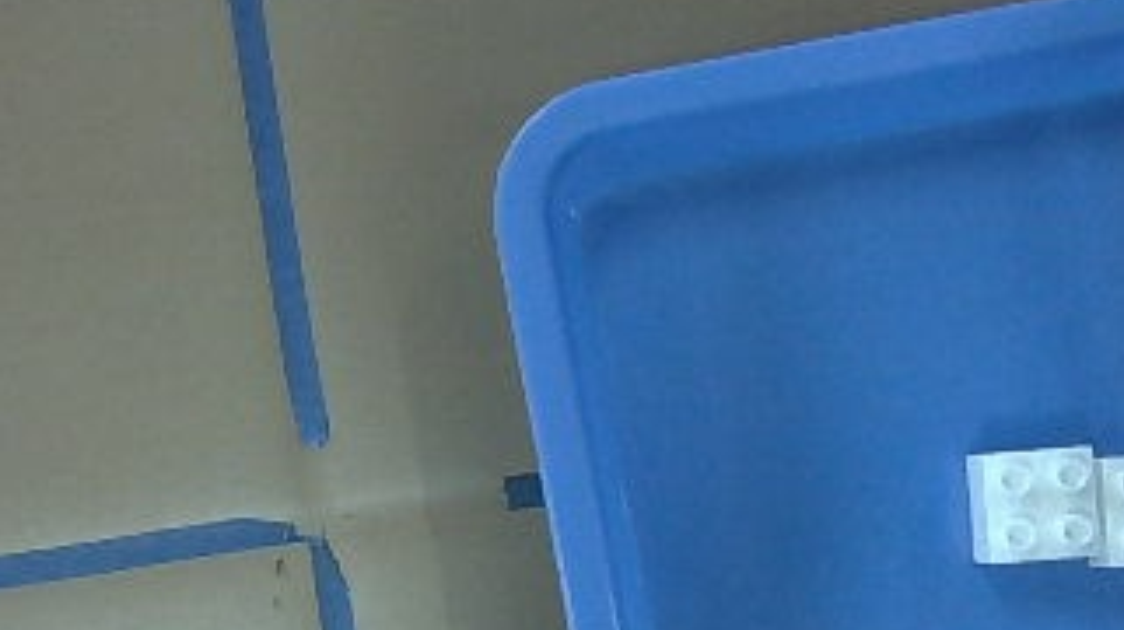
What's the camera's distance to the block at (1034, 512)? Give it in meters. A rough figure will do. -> 0.47 meters.
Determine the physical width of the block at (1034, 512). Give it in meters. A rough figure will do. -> 0.03 meters.
